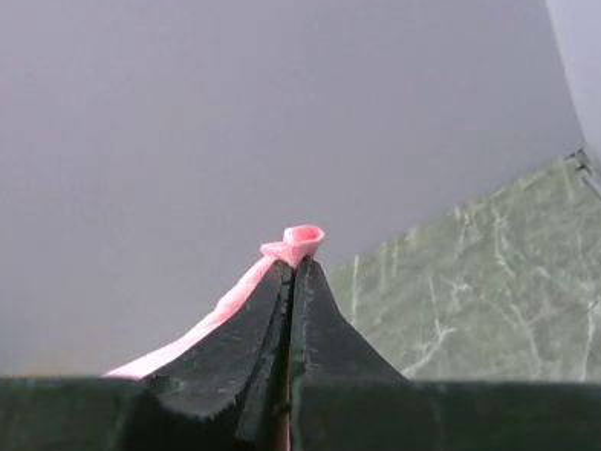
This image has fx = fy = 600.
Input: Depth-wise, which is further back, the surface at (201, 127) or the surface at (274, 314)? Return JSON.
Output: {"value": "surface at (201, 127)"}
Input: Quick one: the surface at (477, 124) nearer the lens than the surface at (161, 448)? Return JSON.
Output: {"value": false}
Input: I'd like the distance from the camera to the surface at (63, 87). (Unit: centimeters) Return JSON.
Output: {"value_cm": 70}
